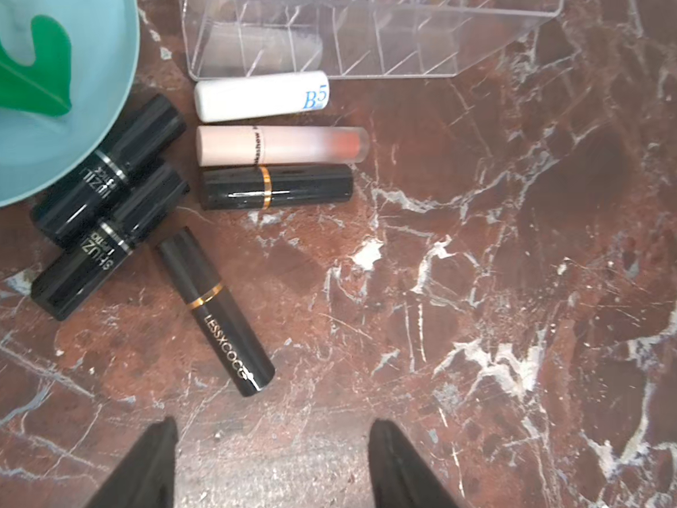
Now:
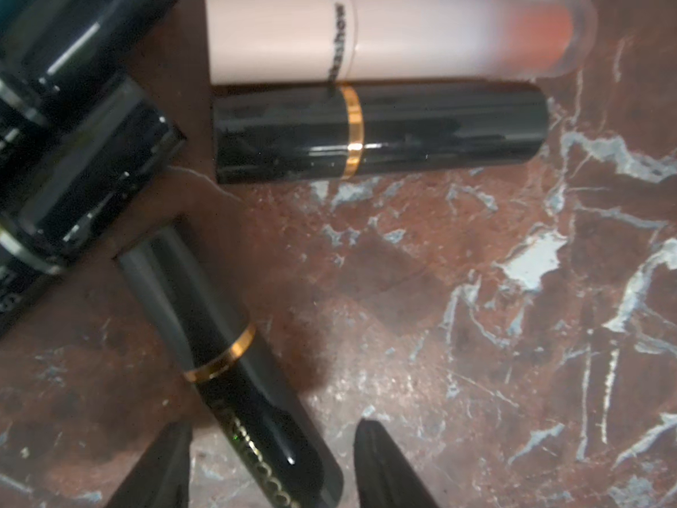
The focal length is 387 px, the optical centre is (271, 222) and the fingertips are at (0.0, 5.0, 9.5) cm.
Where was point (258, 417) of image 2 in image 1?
[229, 325]
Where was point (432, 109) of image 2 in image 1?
[303, 176]
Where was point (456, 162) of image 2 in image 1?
[318, 201]
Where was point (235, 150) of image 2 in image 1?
[215, 193]
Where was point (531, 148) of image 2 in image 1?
[352, 194]
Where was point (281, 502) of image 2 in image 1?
[242, 375]
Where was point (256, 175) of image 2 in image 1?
[224, 204]
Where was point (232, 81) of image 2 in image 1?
[211, 164]
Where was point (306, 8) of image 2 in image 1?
[242, 133]
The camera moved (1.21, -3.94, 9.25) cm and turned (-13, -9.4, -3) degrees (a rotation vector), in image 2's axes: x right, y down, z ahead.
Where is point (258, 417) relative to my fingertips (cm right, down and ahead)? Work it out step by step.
In image 1: (229, 325)
Lens distortion: small
With the camera's turn undone = (229, 325) rotated by (13, 9.4, 3) degrees = (290, 234)
Shift in y = 234 - 417 = -183 px
Pixels from centre = 234 - 222 = 12 px
Depth = (focal length × move down - pixels from centre × move ahead) / shift = (387 × (-3.94) - 12 × 9.25) / (-183) = (-1524.78 - 111) / (-183) = -1635.78 / (-183) = 8.9 cm
Right of the camera ≈ -0.3 cm
Down from the camera ≈ 4.2 cm
From the fingertips = (right, down, depth) - fingertips = (-0.3, 4.2, 8.9) - (0.0, 5.0, 9.5) = (-0.3, -0.8, -0.6) cm
Between the fingers? maybe
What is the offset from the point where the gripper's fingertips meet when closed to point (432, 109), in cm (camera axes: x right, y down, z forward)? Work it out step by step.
In image 1: (303, 176)
Lens distortion: small
With the camera's turn undone = (303, 176) rotated by (13, 9.4, 3) degrees = (377, 84)
Shift in x = 377 - 432 = -55 px
Pixels from centre = 377 - 271 = 106 px
Depth = (focal length × move right - pixels from centre × move ahead) / shift = (387 × 1.21 - 106 × 9.25) / (-55) = (468.27 - 980.5) / (-55) = -512.23 / (-55) = 9.3 cm
Right of the camera = (x - centre x) × depth / focal length = (432 - 271) × 9.3 / 387 = 3.9 cm
Down from the camera = (y - centre y) × depth / focal length = (109 - 222) × 9.3 / 387 = -2.7 cm
From the fingertips = (right, down, depth) - fingertips = (3.9, -2.7, 9.3) - (0.0, 5.0, 9.5) = (3.9, -7.7, -0.2) cm
Between the fingers? no
